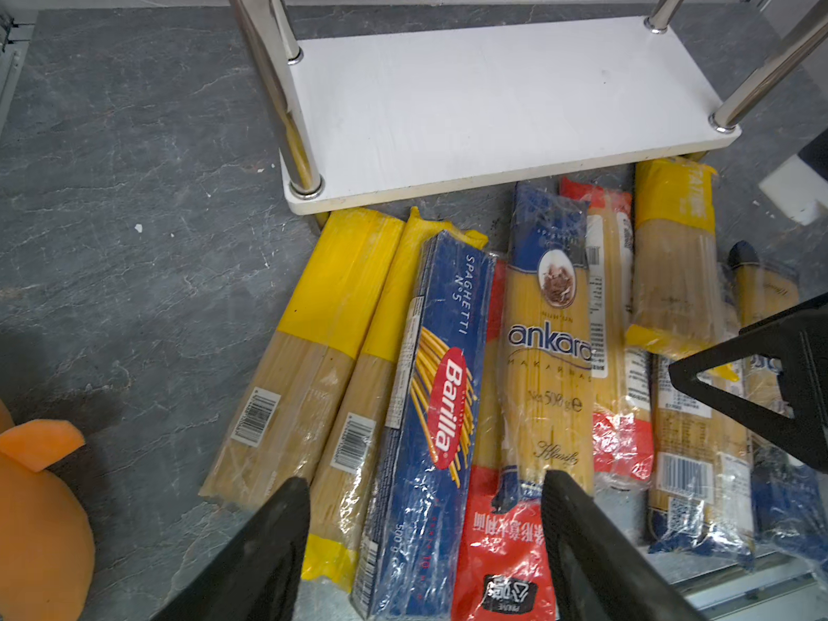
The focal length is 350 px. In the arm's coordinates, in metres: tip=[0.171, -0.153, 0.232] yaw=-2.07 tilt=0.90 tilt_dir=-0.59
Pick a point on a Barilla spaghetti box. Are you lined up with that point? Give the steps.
Barilla spaghetti box: at (405, 577)
Spot straight below the gripper: (397, 484)
Offset right in the picture ~ 0.006 m
Offset up in the picture ~ -0.051 m
Picture right, in the arm's axes = (cos(yaw), sin(yaw)) = (cos(-2.07), sin(-2.07)) = (-0.479, -0.878)
Picture up, in the arm's axes = (-sin(yaw), cos(yaw)) = (0.878, -0.479)
Move = offset right * picture right + offset up * picture up = 0.006 * (-0.479, -0.878) + (-0.051) * (0.878, -0.479) = (-0.048, 0.019) m
New position = tip + move = (0.171, -0.153) + (-0.048, 0.019) = (0.123, -0.134) m
Distance to move = sqrt((-0.048)**2 + 0.019**2) = 0.052 m
Lined up (within 0.02 m)? 0.052 >= 0.02, so no
